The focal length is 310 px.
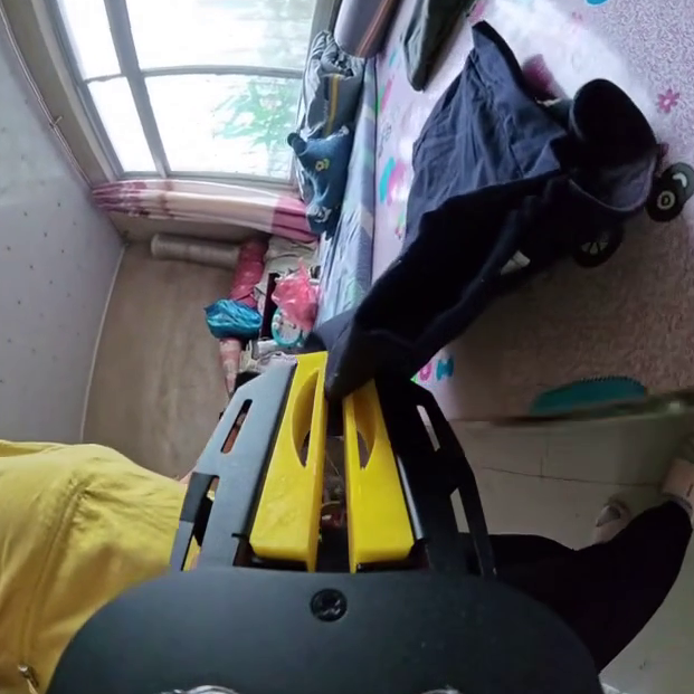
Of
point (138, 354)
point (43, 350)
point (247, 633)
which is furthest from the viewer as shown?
point (138, 354)

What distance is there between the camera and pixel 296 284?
6.595ft

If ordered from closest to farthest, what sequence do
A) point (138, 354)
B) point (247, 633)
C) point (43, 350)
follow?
point (247, 633)
point (43, 350)
point (138, 354)

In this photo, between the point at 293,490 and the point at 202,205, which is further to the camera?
the point at 202,205

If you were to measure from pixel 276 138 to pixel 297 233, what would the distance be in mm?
937

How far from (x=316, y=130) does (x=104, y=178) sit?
2436 millimetres

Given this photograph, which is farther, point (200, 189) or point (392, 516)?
point (200, 189)

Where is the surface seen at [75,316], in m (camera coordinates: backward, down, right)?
(-2.563, -0.361, -2.845)

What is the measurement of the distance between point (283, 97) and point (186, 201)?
1.315 m

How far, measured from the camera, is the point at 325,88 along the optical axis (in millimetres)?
1333

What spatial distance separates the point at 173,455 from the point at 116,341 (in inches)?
58.91

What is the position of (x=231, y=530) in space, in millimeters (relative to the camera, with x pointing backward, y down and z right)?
(-58, 40, -25)

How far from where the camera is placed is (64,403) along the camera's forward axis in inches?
97.59

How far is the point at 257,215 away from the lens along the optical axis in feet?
9.288

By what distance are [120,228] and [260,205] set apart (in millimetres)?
1870

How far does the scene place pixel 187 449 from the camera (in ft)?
10.004

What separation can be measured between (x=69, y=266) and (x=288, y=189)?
2369mm

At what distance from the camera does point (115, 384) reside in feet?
9.838

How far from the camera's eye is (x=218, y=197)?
8.781 feet

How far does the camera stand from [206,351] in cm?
336.1

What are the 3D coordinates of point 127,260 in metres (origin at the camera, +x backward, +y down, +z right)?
(-3.290, -1.114, -2.712)

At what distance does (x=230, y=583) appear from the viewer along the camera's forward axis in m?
0.044
